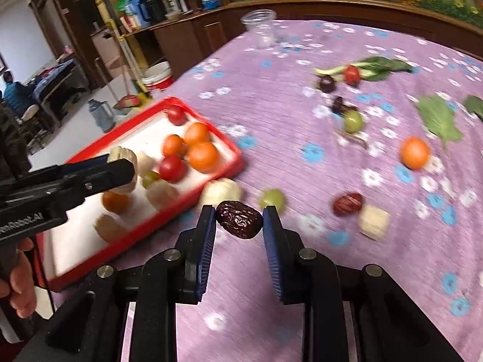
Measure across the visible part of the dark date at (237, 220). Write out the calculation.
Actual span ≈ 1.9 cm
Edge pixels: (231, 234), (246, 204)
Span in the image = √((246 - 231)² + (234 - 204)²) = 34 px
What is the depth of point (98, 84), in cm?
299.2
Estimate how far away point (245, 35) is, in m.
0.560
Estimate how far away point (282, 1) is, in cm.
104.7
